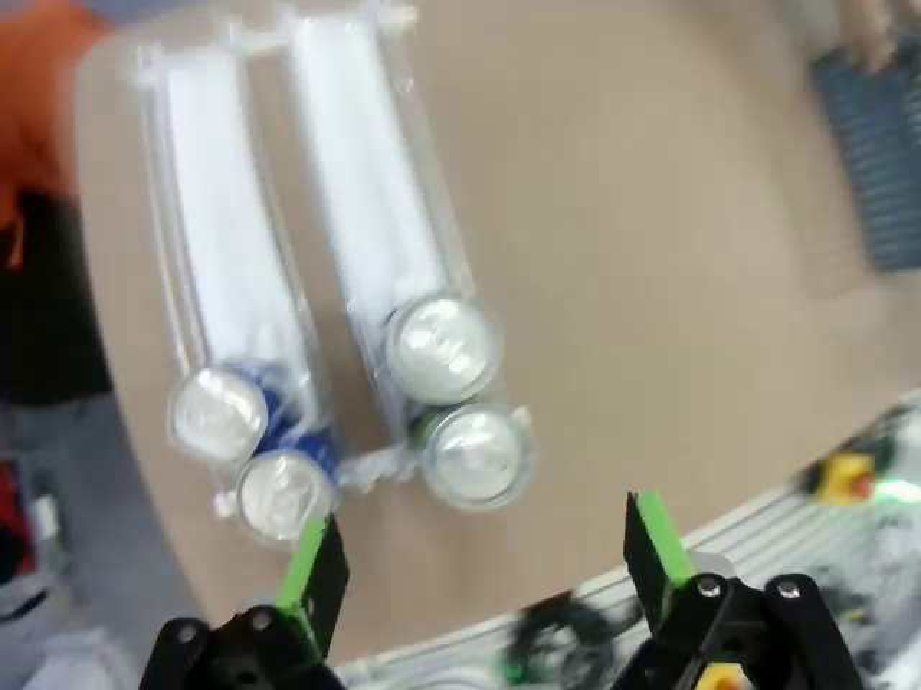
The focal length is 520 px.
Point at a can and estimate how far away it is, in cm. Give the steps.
Position in the image: (442, 341)
Endpoints: (384, 350), (501, 350)
Apparent size = 501 - 384 = 117 px
Real size ≈ 5.7 cm
Depth = focal length × real size / apparent size = 520 × 5.7 / 117 = 25.3 cm
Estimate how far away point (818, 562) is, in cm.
66.3
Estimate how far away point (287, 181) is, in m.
0.365
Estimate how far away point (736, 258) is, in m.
0.456
